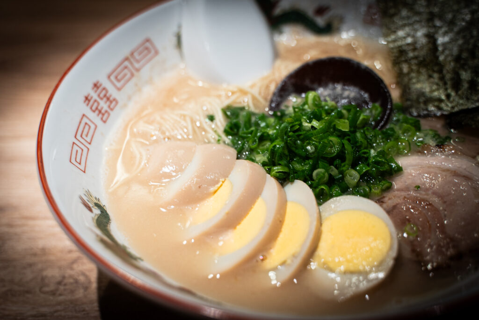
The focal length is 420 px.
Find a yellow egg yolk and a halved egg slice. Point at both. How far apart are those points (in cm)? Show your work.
Yellow egg yolk: at (352, 241), depth ≈ 16.4 cm
Halved egg slice: at (352, 247), depth ≈ 16.3 cm
Offset in the image plane ≈ 0.2 cm
Depth offset = 16.4 - 16.3 = 0.1 cm
Straight-line distance = √(offset in the image plane² + depth offset²) = √(0.2² + 0.1²) = 0.2 cm
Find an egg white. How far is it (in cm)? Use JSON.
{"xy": [356, 279], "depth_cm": 15.9}
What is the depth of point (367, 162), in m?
0.198
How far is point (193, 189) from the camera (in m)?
0.187
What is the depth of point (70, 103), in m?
0.201
